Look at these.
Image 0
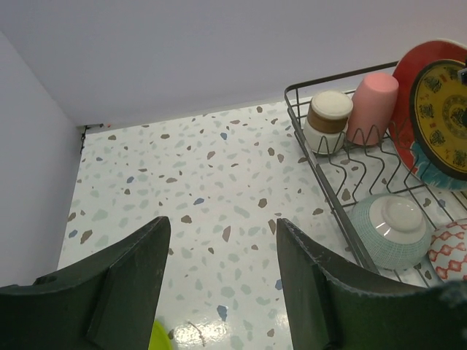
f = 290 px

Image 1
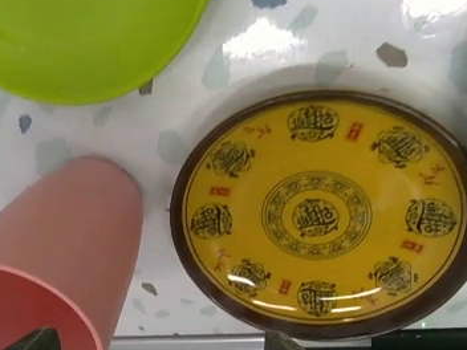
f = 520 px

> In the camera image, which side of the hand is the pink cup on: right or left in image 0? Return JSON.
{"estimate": "right"}
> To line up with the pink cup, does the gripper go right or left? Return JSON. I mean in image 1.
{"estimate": "left"}
